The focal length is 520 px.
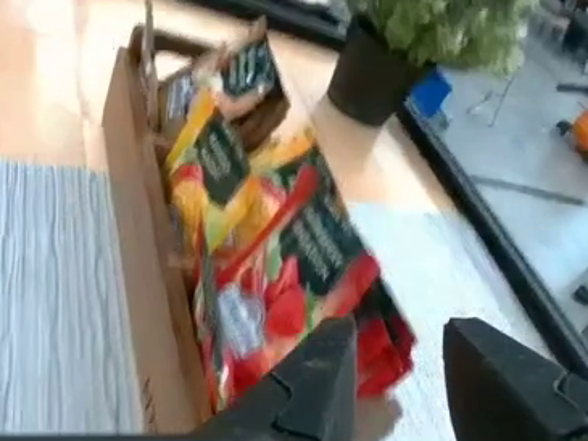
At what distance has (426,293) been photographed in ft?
1.141

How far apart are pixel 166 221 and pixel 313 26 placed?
0.406 meters

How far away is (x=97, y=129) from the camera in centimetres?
32.8

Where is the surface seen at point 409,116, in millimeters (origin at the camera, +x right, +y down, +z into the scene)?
(118, -105, 522)

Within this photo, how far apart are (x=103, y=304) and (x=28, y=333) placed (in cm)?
3.3

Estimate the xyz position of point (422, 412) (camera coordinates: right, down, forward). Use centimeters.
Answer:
(6.9, 10.3, 27.0)

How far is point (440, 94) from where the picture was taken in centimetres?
293.3

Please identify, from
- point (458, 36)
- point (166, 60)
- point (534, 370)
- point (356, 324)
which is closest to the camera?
point (534, 370)

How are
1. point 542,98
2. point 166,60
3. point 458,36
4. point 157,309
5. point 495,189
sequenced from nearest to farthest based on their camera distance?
point 157,309 → point 458,36 → point 166,60 → point 495,189 → point 542,98

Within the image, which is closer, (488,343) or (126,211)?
(488,343)

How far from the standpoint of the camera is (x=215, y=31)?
491mm

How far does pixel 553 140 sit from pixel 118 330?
4.083 m

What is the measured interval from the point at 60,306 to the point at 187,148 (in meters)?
0.088

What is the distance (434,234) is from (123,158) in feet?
0.790

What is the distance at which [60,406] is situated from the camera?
0.202 meters

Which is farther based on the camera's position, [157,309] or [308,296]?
[157,309]

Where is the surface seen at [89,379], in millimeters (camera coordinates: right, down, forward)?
(-81, 63, 214)

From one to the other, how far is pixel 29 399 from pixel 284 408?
17.1 cm

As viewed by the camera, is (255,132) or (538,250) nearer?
(255,132)

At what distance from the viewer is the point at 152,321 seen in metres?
0.213

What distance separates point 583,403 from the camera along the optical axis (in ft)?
0.202

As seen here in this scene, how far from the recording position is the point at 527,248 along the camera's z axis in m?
2.361

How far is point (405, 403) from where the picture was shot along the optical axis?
10.64 inches
